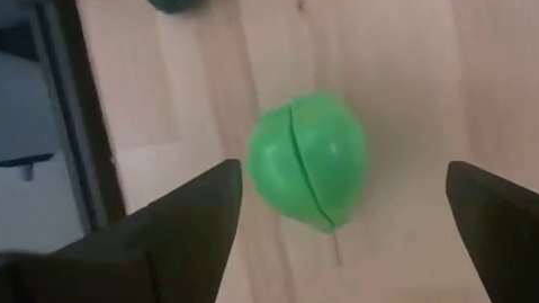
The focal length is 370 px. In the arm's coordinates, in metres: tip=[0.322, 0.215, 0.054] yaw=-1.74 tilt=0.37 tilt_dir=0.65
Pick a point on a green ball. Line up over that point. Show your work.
Green ball: at (308, 142)
Going straight down, the gripper lands at: (366, 158)
Gap right in the image ≈ -0.020 m
Gap up in the image ≈ 0.008 m
Image right, in the arm's axes = (cos(yaw), sin(yaw)) = (cos(-1.74), sin(-1.74)) = (-0.168, -0.986)
Image up, in the arm's axes = (-sin(yaw), cos(yaw)) = (0.986, -0.168)
Move = gap right × image right + gap up × image up = -0.020 × (-0.168, -0.986) + 0.008 × (0.986, -0.168) = (0.011, 0.018) m
New position = tip + move = (0.322, 0.215) + (0.011, 0.018) = (0.333, 0.233) m
Length of the move = √(0.011² + 0.018²) = 0.021 m
Already lined up (within 0.02 m)? 0.021 ≥ 0.02, so no
